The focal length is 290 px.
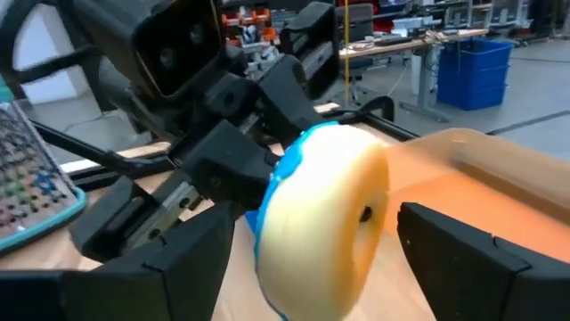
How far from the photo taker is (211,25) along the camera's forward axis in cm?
13.3

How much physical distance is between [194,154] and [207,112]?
0.090 feet

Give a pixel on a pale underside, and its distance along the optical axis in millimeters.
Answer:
(325,214), 81 millimeters

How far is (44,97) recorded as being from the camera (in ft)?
12.822

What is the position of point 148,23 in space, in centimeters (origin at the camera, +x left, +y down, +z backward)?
(5.3, -5.3, -11.0)

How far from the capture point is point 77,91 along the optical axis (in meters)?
3.993

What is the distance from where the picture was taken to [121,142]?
9.067 feet

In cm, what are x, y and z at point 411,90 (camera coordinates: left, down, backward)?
(-147.9, -84.4, -338.2)

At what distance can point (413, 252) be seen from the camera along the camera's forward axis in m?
0.094

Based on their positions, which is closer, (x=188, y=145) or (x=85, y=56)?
(x=188, y=145)

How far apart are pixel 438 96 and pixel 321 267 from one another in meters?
3.454

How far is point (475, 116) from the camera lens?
105.30 inches

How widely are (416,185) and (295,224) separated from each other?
37.4 centimetres

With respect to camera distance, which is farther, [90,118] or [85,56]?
[90,118]

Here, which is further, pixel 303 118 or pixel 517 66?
pixel 517 66

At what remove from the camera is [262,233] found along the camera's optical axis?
8.8 centimetres

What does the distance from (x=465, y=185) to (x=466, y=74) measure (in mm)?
2806

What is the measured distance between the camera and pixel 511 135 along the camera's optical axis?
2241mm
